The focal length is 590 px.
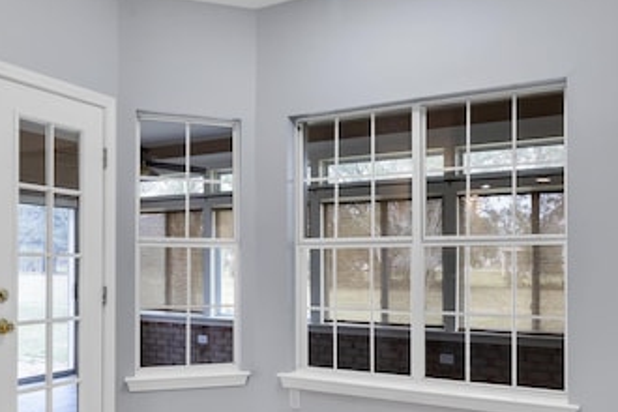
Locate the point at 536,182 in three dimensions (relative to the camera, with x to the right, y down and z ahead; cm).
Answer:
(117, -11, 299)

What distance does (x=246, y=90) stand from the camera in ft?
12.2

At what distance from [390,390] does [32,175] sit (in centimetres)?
217

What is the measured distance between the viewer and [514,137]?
306cm

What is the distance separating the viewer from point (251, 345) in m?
3.56

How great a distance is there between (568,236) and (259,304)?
5.91 feet

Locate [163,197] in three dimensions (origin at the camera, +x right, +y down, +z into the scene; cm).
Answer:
(-90, -4, 376)

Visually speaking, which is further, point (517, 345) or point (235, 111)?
point (235, 111)

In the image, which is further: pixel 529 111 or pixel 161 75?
pixel 161 75

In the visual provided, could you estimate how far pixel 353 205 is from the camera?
11.5 feet

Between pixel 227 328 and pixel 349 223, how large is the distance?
1073 mm

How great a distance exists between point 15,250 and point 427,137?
7.24 ft

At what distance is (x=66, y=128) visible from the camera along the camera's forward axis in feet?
10.6

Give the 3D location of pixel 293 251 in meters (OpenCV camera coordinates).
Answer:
(-0.09, 0.29, 3.55)

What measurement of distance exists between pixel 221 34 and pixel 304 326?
6.04 ft

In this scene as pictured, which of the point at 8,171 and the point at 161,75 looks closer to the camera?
the point at 8,171

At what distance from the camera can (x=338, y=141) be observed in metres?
3.58

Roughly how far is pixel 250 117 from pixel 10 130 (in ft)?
4.35

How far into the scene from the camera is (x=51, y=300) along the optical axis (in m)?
3.07

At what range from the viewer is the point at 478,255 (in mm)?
3104

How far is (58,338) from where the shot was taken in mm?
3090
